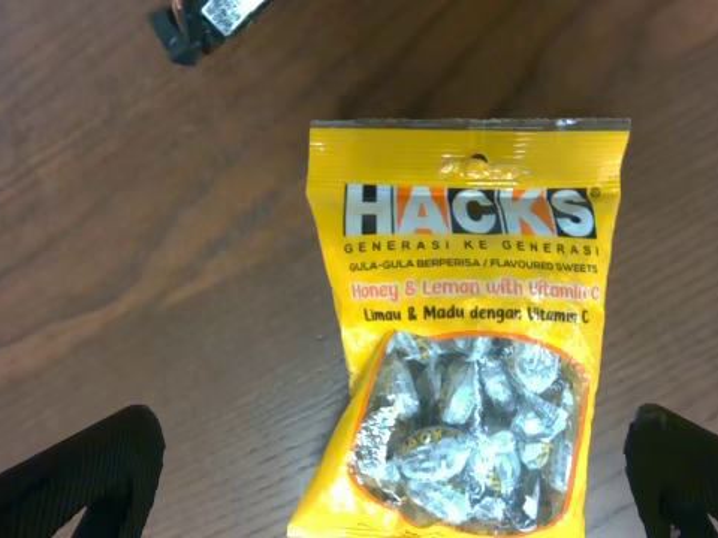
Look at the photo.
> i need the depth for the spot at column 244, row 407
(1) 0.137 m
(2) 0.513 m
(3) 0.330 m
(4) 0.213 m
4
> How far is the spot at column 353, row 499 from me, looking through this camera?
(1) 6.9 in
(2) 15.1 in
1
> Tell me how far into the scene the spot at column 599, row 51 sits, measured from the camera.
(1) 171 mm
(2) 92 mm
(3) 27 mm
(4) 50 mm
1
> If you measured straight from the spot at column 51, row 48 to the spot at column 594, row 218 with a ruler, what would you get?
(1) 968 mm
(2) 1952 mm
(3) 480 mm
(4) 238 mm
4
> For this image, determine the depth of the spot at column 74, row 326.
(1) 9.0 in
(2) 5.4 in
1
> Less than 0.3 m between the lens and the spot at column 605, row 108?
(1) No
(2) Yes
2
